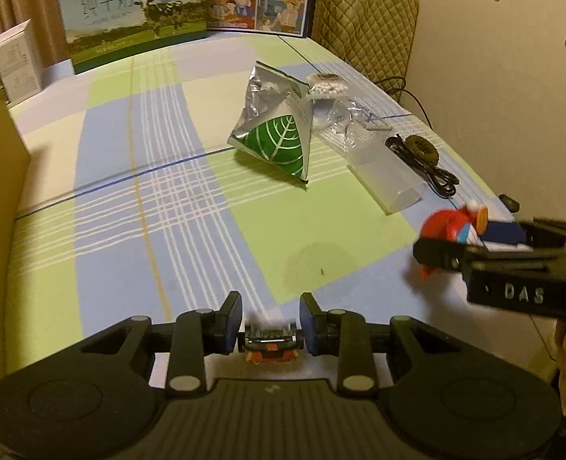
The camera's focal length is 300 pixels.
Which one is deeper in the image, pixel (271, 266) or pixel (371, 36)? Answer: Pixel (371, 36)
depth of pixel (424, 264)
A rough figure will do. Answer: 18 centimetres
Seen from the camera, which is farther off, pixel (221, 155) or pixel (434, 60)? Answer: Pixel (434, 60)
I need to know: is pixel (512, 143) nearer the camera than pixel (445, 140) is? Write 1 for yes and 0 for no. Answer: 1
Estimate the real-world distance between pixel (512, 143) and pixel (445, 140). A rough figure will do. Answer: 25 centimetres
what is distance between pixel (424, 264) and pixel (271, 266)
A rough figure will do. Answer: 11 centimetres
